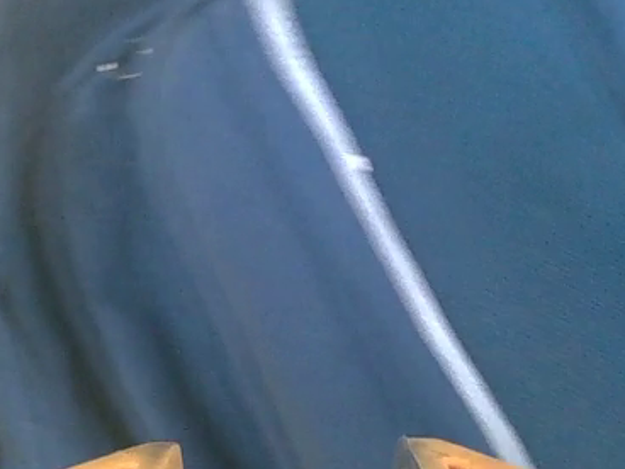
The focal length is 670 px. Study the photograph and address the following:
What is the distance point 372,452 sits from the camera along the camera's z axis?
170 mm

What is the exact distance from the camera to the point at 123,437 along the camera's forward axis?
0.539 feet

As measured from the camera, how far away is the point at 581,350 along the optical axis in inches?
7.68

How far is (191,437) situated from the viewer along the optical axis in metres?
0.169

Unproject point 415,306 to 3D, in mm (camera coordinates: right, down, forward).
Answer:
(28, 20, 182)

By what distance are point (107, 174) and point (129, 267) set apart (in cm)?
2.6

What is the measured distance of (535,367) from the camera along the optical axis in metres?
0.189

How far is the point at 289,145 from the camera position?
0.592ft

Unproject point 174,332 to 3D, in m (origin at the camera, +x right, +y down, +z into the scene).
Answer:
(-0.036, 0.025, 0.174)

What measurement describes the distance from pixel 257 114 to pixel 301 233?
0.113 feet

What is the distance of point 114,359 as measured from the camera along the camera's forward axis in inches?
6.65

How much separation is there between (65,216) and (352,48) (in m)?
0.094

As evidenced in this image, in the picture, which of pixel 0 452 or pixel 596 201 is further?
pixel 596 201

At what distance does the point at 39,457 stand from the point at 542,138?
166mm

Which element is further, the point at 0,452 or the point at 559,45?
the point at 559,45

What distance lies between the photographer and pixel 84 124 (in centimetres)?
18.1

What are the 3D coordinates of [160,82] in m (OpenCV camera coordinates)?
(-0.041, -0.041, 0.178)

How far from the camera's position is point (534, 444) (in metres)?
0.181

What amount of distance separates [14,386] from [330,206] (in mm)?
90
